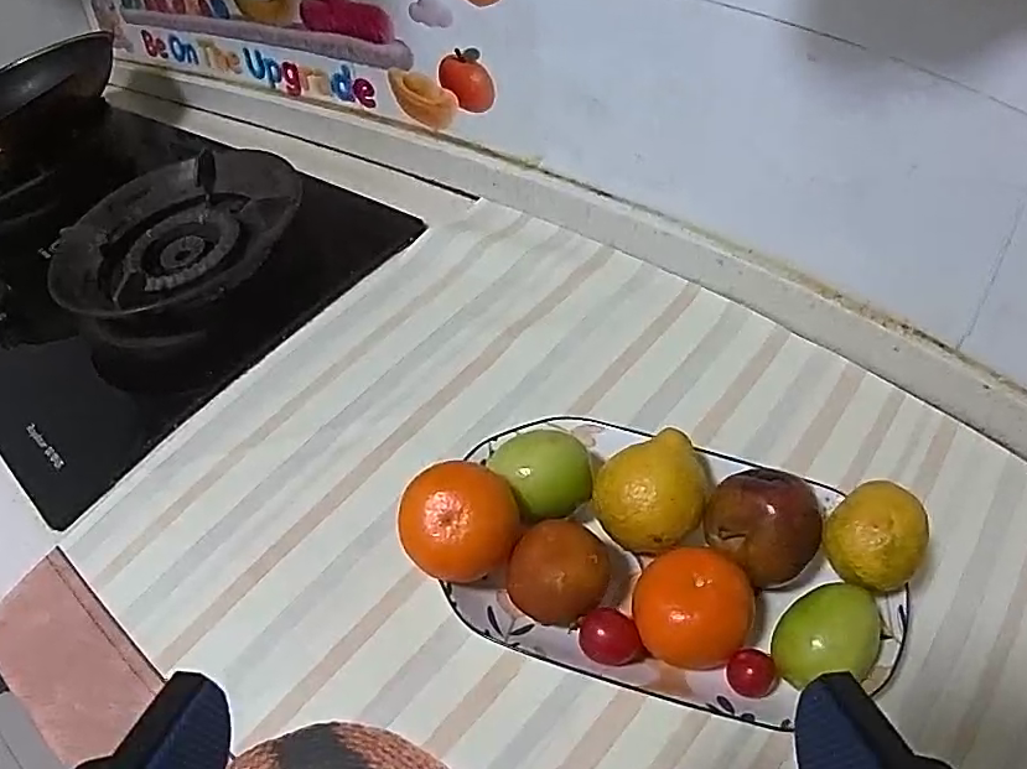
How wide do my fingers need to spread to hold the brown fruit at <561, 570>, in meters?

About 0.050 m

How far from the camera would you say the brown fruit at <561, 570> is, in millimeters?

About 377 mm

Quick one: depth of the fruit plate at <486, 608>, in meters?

About 0.412 m

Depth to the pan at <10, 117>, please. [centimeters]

About 62.3 cm

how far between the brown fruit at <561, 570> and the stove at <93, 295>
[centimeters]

About 49.4 cm

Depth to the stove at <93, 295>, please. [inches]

About 23.3 in

